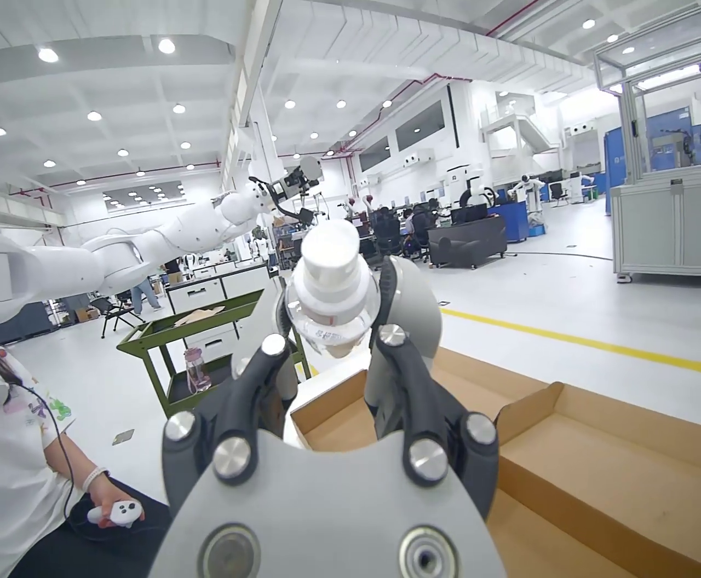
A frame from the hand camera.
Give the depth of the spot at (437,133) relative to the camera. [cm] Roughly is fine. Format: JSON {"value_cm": 569}
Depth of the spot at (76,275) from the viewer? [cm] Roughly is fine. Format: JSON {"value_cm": 42}
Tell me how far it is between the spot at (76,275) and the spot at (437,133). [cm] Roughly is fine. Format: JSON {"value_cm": 670}
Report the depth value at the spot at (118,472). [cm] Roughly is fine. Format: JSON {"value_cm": 148}
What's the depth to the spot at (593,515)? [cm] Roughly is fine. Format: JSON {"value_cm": 25}
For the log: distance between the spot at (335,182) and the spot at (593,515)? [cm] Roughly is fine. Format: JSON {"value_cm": 672}
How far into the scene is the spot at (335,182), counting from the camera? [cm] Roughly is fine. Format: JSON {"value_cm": 643}
